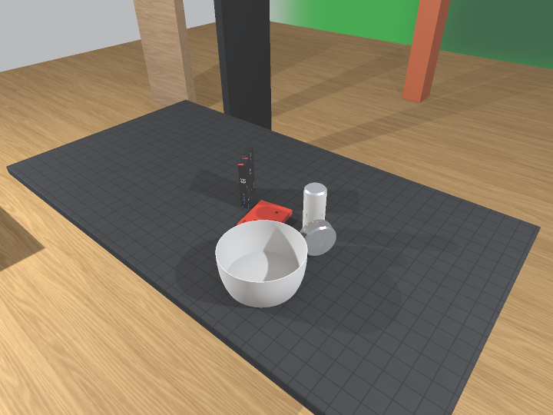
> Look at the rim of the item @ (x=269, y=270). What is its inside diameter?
18.7 cm
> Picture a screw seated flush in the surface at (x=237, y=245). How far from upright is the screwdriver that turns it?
80°
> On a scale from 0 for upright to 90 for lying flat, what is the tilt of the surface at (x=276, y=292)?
5°
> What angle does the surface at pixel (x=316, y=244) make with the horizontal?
90°
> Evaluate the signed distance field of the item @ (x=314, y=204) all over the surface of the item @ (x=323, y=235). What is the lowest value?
2.3 cm
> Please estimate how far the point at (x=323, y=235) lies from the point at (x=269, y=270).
14.3 cm
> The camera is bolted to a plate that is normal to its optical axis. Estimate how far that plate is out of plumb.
36°
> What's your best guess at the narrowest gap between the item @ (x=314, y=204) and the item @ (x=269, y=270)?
7.5 cm
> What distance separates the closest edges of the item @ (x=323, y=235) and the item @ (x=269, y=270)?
1.3 cm
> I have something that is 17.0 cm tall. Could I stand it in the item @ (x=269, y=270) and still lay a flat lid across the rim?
no
